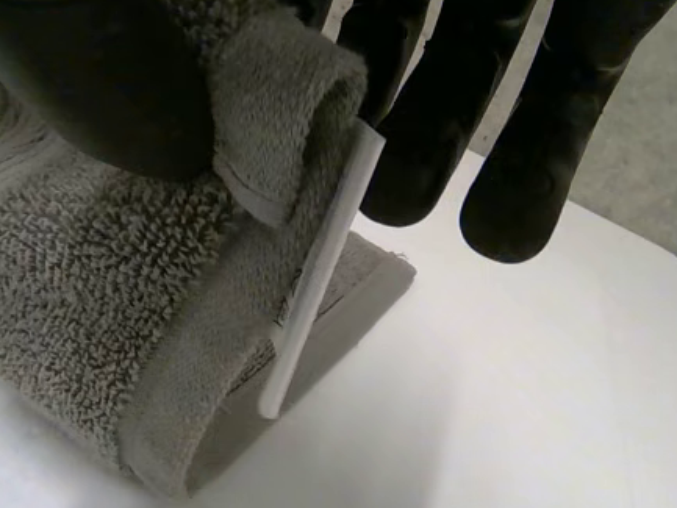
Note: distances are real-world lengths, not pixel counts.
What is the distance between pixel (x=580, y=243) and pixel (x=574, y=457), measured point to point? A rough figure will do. approximately 30 cm
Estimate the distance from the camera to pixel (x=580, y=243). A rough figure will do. approximately 55 cm
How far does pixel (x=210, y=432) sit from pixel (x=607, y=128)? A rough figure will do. approximately 55 cm
